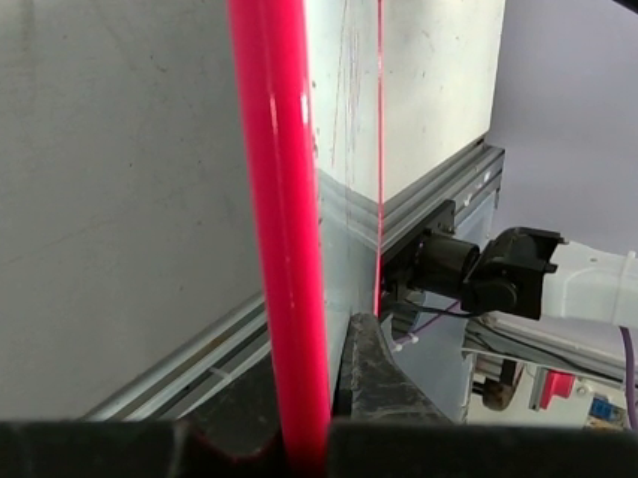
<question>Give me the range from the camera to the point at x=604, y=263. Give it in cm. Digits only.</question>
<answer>51.9</answer>
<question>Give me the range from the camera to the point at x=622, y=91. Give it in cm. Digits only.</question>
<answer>71.7</answer>
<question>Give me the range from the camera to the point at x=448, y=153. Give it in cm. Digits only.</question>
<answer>64.9</answer>
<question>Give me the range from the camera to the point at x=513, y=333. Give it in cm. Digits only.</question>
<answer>87.9</answer>
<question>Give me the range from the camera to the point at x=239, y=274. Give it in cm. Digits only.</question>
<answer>37.4</answer>
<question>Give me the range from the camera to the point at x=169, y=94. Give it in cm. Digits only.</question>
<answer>29.1</answer>
